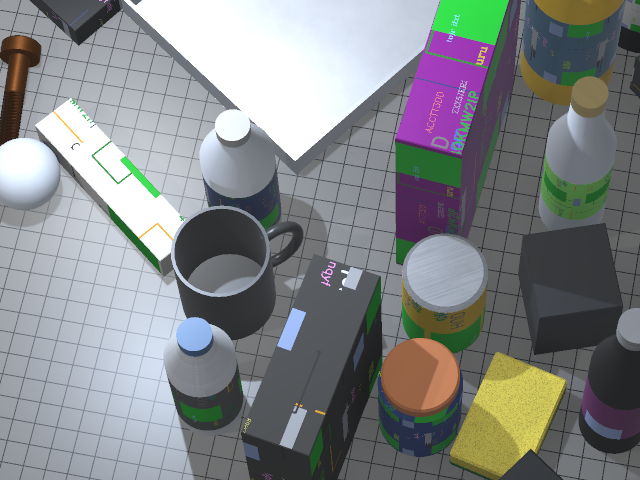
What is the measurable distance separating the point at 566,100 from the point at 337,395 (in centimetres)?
44.4

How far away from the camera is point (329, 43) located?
2.169m

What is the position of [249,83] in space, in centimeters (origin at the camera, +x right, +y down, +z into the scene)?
(-6.7, -14.8, 215.5)

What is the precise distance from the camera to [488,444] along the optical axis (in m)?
1.980

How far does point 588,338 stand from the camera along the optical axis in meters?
2.020

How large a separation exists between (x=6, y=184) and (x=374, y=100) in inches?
13.83

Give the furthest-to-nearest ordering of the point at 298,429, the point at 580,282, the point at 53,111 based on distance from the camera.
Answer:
the point at 53,111, the point at 580,282, the point at 298,429

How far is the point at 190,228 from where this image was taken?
6.570ft

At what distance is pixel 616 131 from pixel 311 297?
1.384ft

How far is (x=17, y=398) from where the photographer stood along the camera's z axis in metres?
2.039

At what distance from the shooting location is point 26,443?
6.633 feet

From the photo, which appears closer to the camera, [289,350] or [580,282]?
[289,350]

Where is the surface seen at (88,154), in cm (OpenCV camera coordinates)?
(-21.3, -7.9, 209.2)

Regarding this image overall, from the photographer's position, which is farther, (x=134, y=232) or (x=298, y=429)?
(x=134, y=232)

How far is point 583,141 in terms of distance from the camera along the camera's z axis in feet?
6.332

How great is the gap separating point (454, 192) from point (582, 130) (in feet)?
0.398

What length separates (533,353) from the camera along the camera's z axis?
2.040 m

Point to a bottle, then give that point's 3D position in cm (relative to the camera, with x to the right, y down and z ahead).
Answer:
(204, 377), at (-9.6, 11.5, 190.1)
